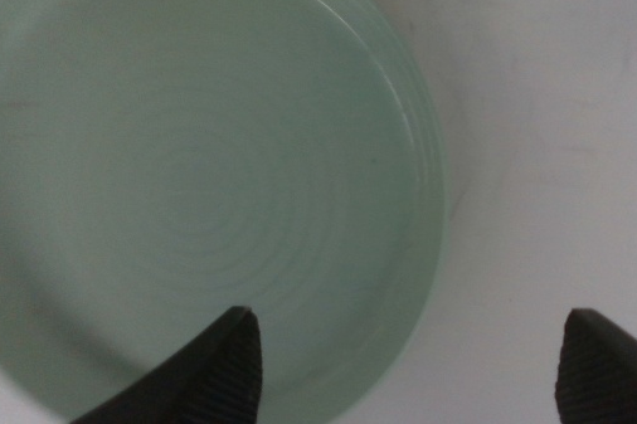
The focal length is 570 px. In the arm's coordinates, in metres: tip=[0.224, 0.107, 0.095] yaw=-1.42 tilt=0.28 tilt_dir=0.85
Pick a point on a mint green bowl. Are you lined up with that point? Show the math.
Mint green bowl: at (191, 186)
Where the gripper would land: (441, 255)
Offset right in the image ≈ -0.087 m
Offset up in the image ≈ 0.023 m
Image right, in the arm's axes = (cos(yaw), sin(yaw)) = (cos(-1.42), sin(-1.42)) = (0.150, -0.989)
Image up, in the arm's axes = (-sin(yaw), cos(yaw)) = (0.989, 0.150)
Move = offset right · image right + offset up · image up = -0.087 · (0.150, -0.989) + 0.023 · (0.989, 0.150) = (0.010, 0.089) m
Target = tip + move = (0.224, 0.107) + (0.010, 0.089) = (0.234, 0.196) m
Distance to move = √(0.010² + 0.089²) = 0.090 m
Lined up (within 0.02 m)? 0.090 ≥ 0.02, so no
